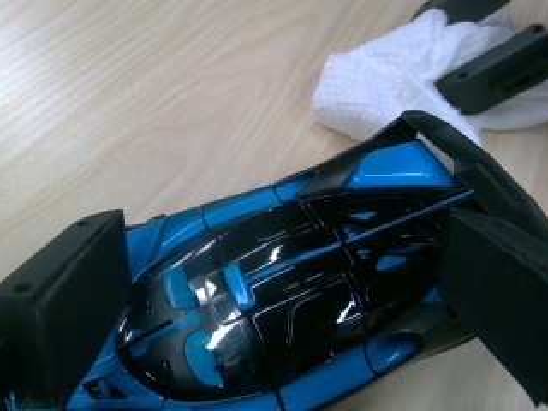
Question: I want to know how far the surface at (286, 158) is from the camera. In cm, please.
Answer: 15.5cm

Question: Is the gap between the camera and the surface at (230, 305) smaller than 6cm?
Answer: no

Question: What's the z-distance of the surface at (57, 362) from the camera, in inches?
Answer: 2.3in

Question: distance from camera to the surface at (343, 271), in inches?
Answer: 3.7in

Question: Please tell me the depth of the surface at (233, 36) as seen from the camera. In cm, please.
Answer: 19.7cm

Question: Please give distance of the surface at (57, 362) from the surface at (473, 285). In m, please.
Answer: 0.080m

